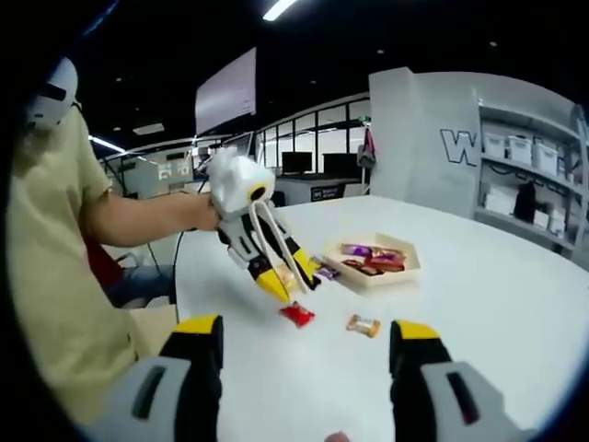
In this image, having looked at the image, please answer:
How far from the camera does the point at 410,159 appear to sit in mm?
2120

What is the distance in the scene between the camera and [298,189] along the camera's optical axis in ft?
8.587

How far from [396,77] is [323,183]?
194.0 cm

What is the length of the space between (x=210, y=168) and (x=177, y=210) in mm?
109

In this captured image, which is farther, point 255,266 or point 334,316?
point 334,316

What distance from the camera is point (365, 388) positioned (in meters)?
0.141

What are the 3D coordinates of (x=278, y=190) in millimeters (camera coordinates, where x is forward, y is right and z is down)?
(2991, -390, -638)

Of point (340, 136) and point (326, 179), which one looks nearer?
point (326, 179)

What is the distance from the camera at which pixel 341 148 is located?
3754mm

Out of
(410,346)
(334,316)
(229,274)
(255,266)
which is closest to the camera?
(410,346)

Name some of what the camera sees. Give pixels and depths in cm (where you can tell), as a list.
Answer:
- tray (405, 268)
- small orange-brown candy (363, 325): 22.6 cm
- purple candy (324, 272): 35.6 cm

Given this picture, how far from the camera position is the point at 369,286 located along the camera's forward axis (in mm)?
316

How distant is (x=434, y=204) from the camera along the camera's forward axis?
2024mm

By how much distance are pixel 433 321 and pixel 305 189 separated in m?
2.406

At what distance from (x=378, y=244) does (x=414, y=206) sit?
28.69 inches

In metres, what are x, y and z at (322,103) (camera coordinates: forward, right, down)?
(3.643, 0.434, -2.842)

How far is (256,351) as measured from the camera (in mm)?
193

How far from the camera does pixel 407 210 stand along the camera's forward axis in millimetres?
890
